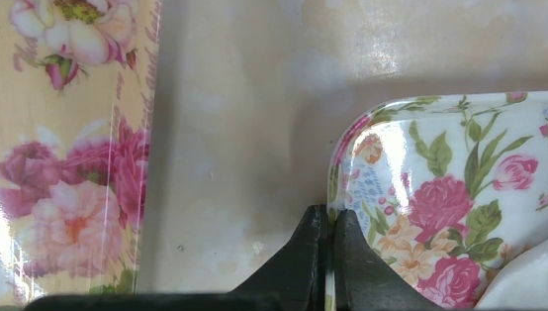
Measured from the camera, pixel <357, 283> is 0.081 meters away.
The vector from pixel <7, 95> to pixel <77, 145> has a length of 0.020 meters.
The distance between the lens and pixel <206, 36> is 0.126 meters.
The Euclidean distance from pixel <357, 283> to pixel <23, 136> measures 0.098 meters.
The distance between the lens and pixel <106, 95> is 0.124 meters.
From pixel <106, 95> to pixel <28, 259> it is 0.056 meters.
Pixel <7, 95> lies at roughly 0.120 meters from the camera.
